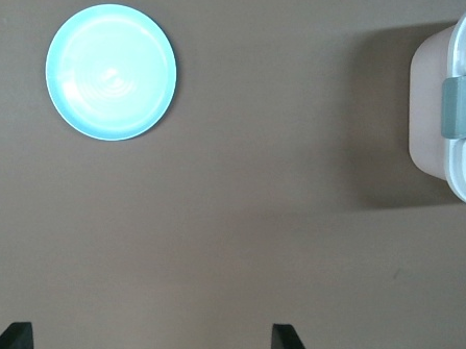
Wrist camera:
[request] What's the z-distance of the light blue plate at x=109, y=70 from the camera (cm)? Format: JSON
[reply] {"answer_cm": 57.9}
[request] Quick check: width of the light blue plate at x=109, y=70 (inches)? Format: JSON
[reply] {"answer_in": 7.2}
